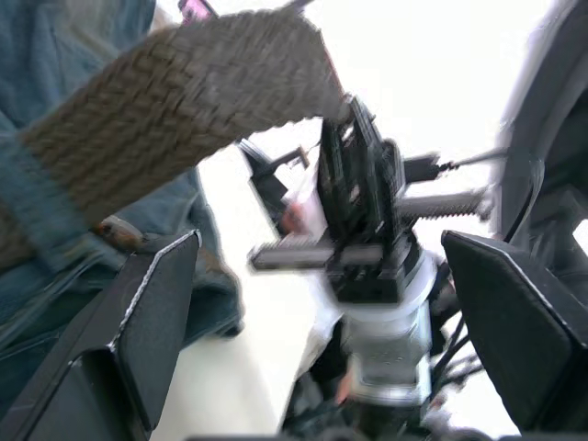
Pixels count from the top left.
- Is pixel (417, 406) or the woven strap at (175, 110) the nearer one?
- The woven strap at (175, 110), by the look of it.
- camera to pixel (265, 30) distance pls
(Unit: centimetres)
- It's 9.8 cm away.
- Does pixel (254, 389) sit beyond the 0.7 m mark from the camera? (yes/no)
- no
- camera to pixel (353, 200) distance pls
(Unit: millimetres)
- 160 mm, roughly.
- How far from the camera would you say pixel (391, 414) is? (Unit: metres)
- Maybe 0.267 m.
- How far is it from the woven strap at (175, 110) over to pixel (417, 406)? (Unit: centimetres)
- Straight line: 26.6 cm.
